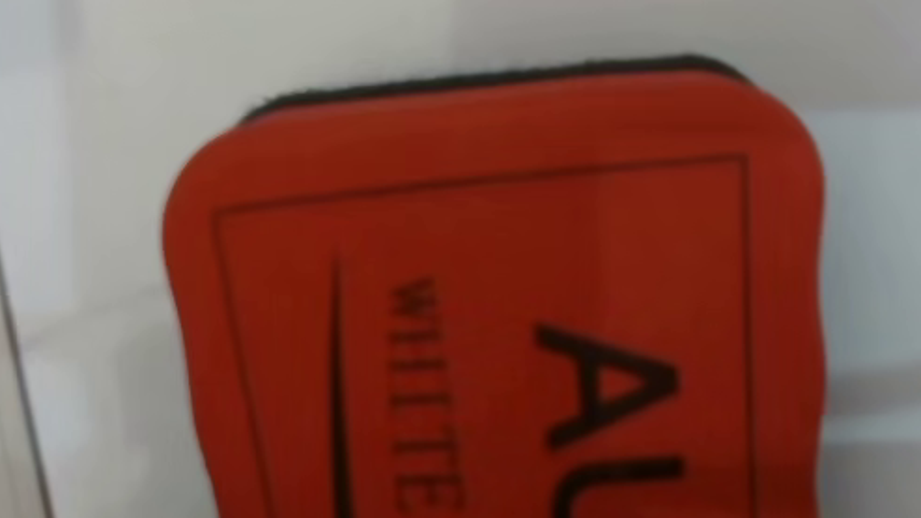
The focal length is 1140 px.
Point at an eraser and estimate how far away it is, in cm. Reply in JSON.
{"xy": [495, 444], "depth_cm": 10.6}
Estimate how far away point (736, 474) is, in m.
0.106
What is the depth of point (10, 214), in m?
0.123
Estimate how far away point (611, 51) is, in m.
0.114
